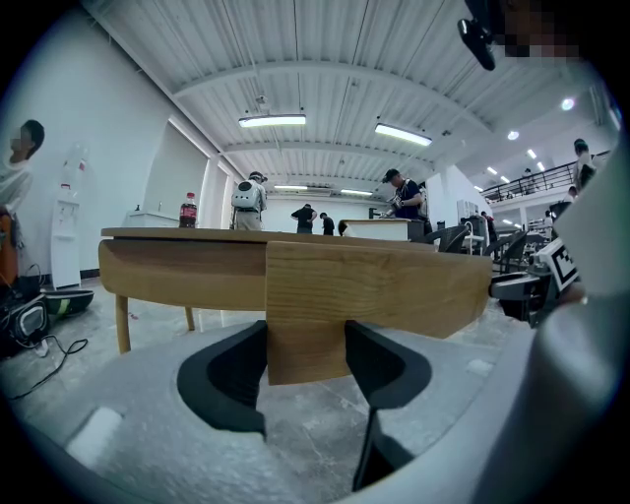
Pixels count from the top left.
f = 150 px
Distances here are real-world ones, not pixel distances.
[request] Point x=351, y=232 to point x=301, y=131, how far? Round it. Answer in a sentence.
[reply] Measured point to point, point x=351, y=232 and point x=301, y=131 are 12ft apart.
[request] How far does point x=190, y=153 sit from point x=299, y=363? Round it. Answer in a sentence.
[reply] Point x=299, y=363 and point x=190, y=153 are 13ft apart.
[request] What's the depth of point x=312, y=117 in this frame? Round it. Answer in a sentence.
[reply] The distance between the camera and point x=312, y=117 comes out to 8ft.
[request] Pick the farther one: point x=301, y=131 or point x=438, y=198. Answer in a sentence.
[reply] Depth comparison of point x=301, y=131 and point x=438, y=198: the farther is point x=438, y=198.
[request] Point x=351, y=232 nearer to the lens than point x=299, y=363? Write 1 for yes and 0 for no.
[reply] 0
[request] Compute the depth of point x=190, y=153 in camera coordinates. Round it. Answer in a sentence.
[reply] The distance between the camera and point x=190, y=153 comes out to 7ft.
